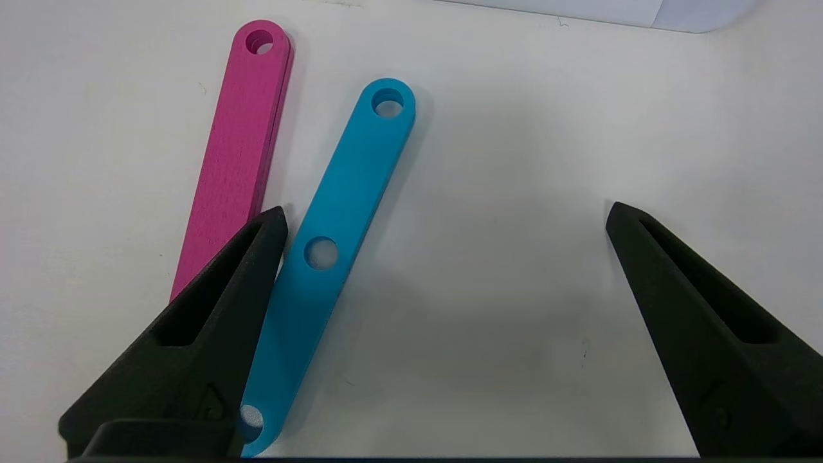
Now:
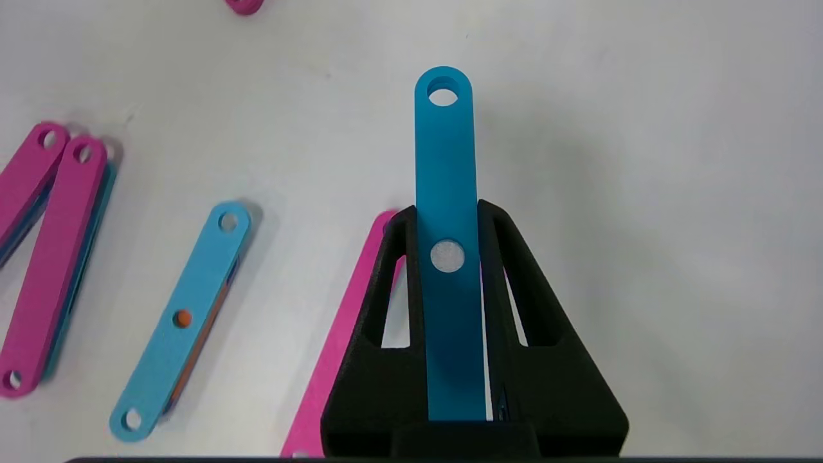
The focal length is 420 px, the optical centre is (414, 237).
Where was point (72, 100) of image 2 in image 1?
out of view
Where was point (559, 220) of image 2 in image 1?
out of view
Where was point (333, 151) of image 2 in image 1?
out of view
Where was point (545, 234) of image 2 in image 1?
out of view
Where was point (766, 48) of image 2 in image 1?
out of view
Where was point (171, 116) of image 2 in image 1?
out of view
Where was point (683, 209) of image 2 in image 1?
out of view
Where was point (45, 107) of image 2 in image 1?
out of view
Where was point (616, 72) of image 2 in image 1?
out of view
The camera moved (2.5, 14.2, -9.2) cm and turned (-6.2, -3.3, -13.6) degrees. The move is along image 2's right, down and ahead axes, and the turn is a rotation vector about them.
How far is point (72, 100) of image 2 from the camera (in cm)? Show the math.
Match in image 1: out of view, so can't triangulate
Estimated depth ~ 21.9 cm
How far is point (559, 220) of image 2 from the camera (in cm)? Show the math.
Match in image 1: out of view, so can't triangulate
Estimated depth ~ 20.3 cm
